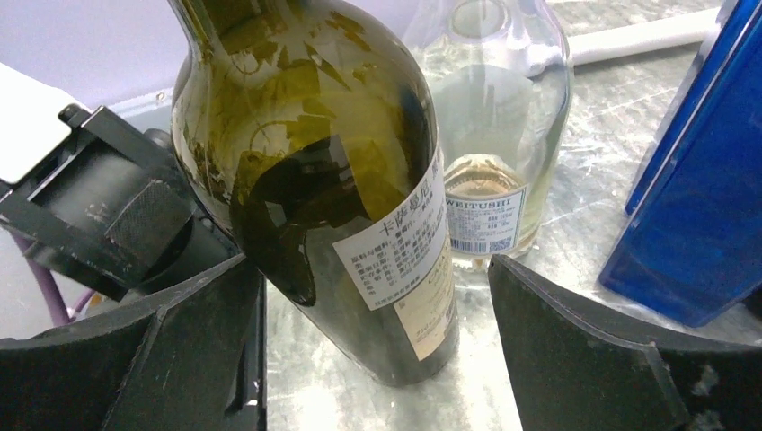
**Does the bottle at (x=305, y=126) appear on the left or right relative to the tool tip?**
My answer: left.

